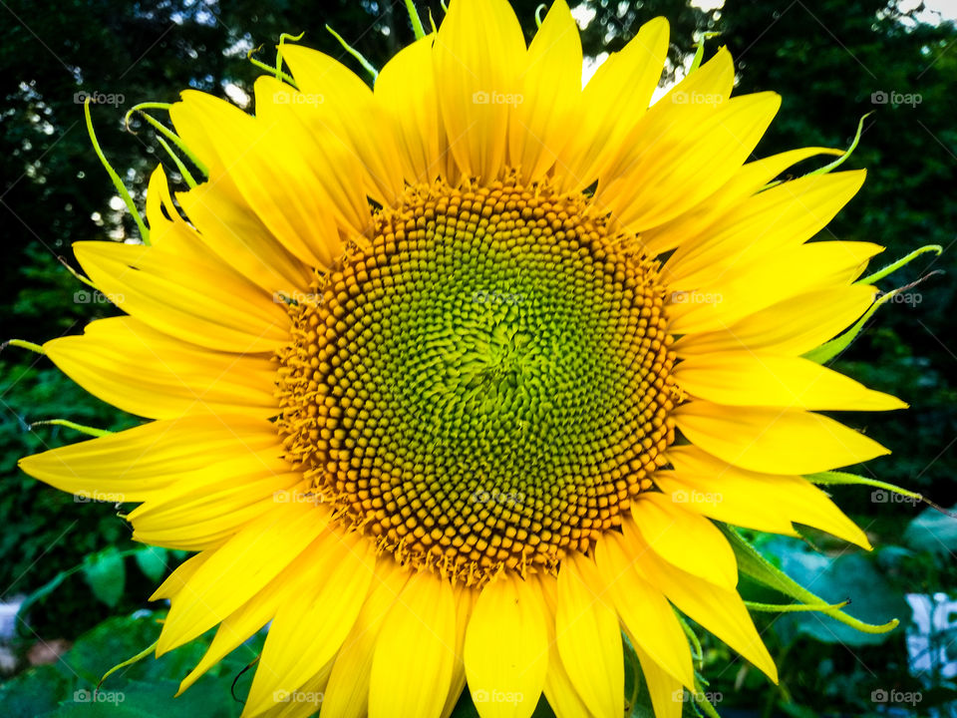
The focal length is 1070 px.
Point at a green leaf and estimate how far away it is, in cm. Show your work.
Location: (802, 594)
Endpoints: (719, 525), (894, 626)
Apparent size = sqrt((894 - 719)^2 + (626 - 525)^2) = 202 px
True size: about 5.6 cm
Depth = focal length * true size / apparent size = 1070 * 5.6 / 202 = 29.7 cm
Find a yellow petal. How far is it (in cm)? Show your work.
Location: (151, 456)
Endpoints: (23, 470), (274, 432)
Apparent size = sqrt((274 - 23)^2 + (470 - 432)^2) = 254 px
True size: about 7.1 cm
Depth = focal length * true size / apparent size = 1070 * 7.1 / 254 = 29.9 cm
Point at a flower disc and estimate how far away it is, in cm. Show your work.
Location: (482, 378)
Endpoints: (345, 519), (626, 237)
Apparent size = sqrt((626 - 345)^2 + (519 - 237)^2) = 398 px
True size: about 12.0 cm
Depth = focal length * true size / apparent size = 1070 * 12.0 / 398 = 32.3 cm
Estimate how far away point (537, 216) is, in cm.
33.1
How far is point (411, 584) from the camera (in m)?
0.32
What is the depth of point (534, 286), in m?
0.33
